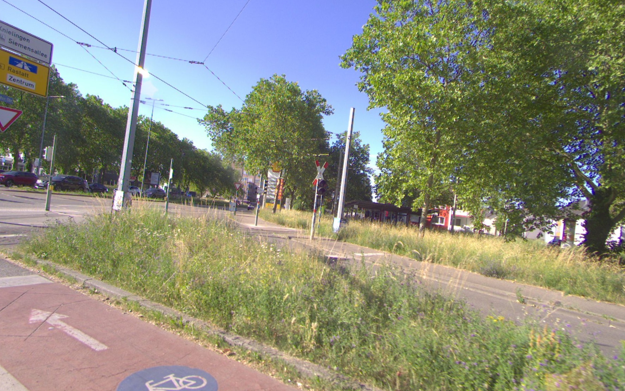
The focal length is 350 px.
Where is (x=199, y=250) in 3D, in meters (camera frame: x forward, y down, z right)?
(6.65, 1.02, -2.20)

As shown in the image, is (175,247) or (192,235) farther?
(192,235)

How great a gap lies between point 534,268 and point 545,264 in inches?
26.0

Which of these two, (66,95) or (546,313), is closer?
(546,313)

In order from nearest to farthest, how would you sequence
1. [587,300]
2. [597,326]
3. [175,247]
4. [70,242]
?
1. [70,242]
2. [175,247]
3. [597,326]
4. [587,300]

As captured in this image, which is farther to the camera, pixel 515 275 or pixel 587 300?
pixel 515 275

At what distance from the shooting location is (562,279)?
1038cm

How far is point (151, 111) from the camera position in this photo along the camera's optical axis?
41809 mm

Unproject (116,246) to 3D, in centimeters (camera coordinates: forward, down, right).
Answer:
(612, 88, -351)

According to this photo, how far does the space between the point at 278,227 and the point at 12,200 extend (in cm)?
1644

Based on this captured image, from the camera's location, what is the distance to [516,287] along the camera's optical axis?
10.3 metres

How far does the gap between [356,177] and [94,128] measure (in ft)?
149

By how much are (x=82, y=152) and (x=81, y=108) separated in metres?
7.15

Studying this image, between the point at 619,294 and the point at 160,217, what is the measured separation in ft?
40.8

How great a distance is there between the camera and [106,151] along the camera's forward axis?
6145 cm

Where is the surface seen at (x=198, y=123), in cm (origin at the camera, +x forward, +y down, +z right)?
(4069, -811, -1345)

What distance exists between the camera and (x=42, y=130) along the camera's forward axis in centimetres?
4750

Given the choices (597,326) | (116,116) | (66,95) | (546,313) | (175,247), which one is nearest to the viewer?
(175,247)

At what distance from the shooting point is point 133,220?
27.9 feet

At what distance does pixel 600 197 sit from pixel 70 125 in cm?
6733

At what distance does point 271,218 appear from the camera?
31736 millimetres

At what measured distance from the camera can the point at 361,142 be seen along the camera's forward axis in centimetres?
5679

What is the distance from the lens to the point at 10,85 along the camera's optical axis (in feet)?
33.5
